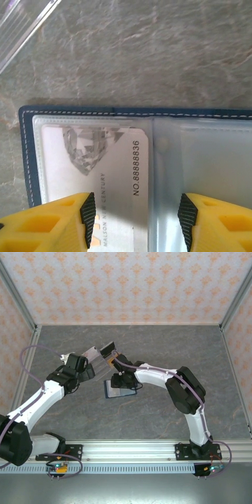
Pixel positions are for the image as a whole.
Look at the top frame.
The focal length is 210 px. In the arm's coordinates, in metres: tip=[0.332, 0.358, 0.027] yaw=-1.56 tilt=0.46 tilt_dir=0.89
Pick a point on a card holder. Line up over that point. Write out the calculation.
Card holder: pixel (178, 112)
Going straight down, the gripper lands at: (141, 197)
Error right in the picture ≈ 0.015 m
Error up in the picture ≈ 0.041 m
Picture right, in the arm's axes = (cos(yaw), sin(yaw)) = (cos(-1.56), sin(-1.56)) = (0.011, -1.000)
Picture up, in the arm's axes = (-sin(yaw), cos(yaw)) = (1.000, 0.011)
Move = error right × picture right + error up × picture up = 0.015 × (0.011, -1.000) + 0.041 × (1.000, 0.011) = (0.041, -0.015) m
New position = tip + move = (0.332, 0.358) + (0.041, -0.015) = (0.373, 0.343) m
Length of the move = √(0.041² + (-0.015)²) = 0.044 m
Lined up before the move (within 0.02 m)? 0.044 ≥ 0.02, so no
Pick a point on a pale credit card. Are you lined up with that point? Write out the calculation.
Pale credit card: pixel (99, 158)
Going straight down, the gripper lands at: (141, 197)
Error right in the picture ≈ -0.022 m
Error up in the picture ≈ 0.017 m
Picture right, in the arm's axes = (cos(yaw), sin(yaw)) = (cos(-1.56), sin(-1.56)) = (0.011, -1.000)
Picture up, in the arm's axes = (-sin(yaw), cos(yaw)) = (1.000, 0.011)
Move = error right × picture right + error up × picture up = -0.022 × (0.011, -1.000) + 0.017 × (1.000, 0.011) = (0.017, 0.022) m
New position = tip + move = (0.332, 0.358) + (0.017, 0.022) = (0.349, 0.380) m
Length of the move = √(0.017² + 0.022²) = 0.028 m
Lined up (within 0.02 m)? 0.028 ≥ 0.02, so no
